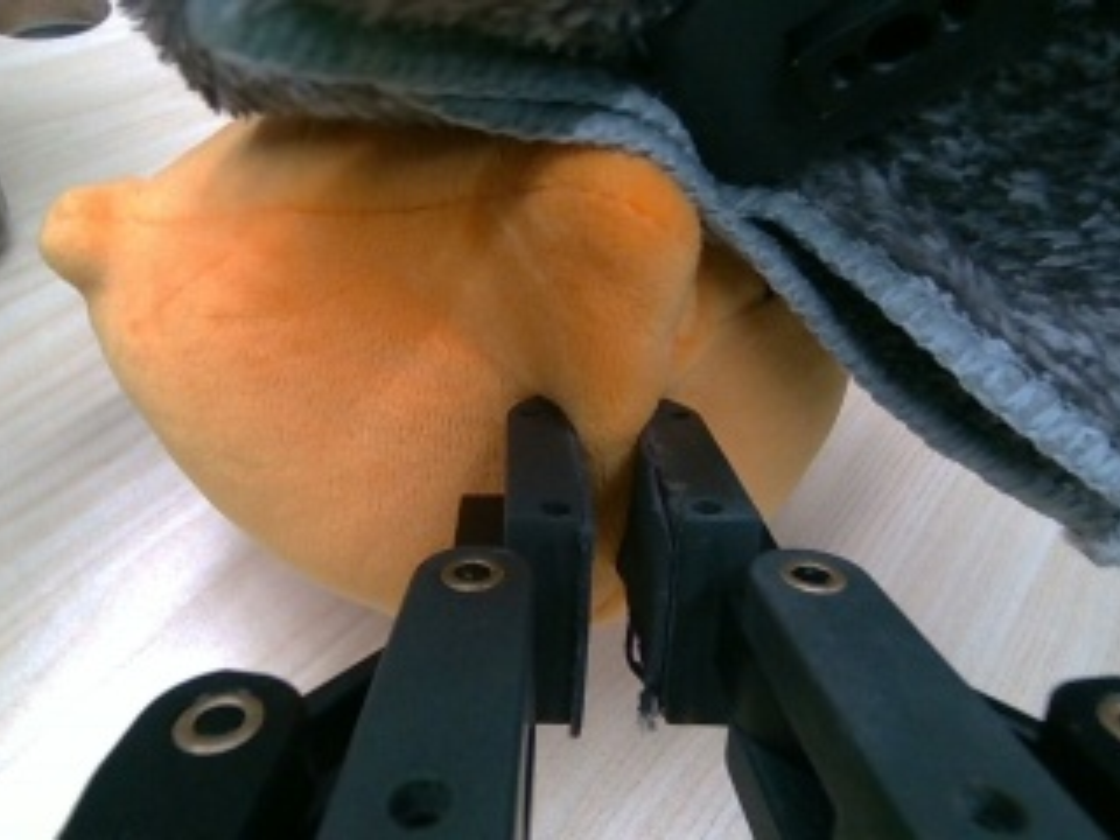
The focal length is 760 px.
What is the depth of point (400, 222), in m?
0.096
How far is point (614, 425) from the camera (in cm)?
9.5
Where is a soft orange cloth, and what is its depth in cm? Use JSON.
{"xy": [355, 281], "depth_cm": 10.1}
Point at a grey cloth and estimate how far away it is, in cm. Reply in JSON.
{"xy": [1020, 253], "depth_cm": 8.8}
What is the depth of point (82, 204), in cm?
13.1
